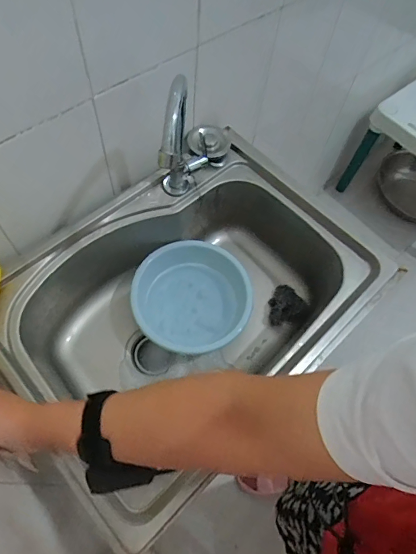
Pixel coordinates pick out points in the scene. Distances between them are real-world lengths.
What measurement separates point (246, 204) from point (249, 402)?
533 mm

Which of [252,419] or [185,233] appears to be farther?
[185,233]

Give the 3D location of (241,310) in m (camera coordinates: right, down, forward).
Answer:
(0.063, 0.063, 0.766)

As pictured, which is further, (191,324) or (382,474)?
(191,324)

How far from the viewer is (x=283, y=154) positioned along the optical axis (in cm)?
171.7

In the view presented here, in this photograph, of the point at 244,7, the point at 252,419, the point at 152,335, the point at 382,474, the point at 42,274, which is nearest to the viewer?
the point at 382,474

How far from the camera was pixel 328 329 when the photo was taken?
2.045ft

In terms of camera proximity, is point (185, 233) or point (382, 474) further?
point (185, 233)

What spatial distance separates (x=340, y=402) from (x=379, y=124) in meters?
1.344

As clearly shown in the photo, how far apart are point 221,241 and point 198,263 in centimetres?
10.6

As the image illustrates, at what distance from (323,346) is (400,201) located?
136.0 centimetres

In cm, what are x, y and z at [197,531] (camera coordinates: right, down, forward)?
(-2.9, 68.5, 111.2)

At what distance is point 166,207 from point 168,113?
0.881 feet

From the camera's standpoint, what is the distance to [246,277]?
0.768m

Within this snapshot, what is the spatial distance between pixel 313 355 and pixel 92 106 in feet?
1.631

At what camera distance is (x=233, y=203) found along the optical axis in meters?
0.799

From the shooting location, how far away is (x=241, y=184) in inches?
30.17

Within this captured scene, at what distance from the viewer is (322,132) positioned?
1515mm

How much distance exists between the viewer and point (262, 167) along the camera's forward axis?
0.767m

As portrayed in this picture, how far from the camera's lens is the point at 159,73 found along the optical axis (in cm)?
61.7

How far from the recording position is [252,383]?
1.126 feet

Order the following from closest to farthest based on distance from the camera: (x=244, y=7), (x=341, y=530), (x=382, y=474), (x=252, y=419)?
(x=382, y=474) < (x=252, y=419) < (x=341, y=530) < (x=244, y=7)

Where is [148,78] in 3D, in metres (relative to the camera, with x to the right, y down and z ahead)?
(-0.095, -0.315, 0.613)
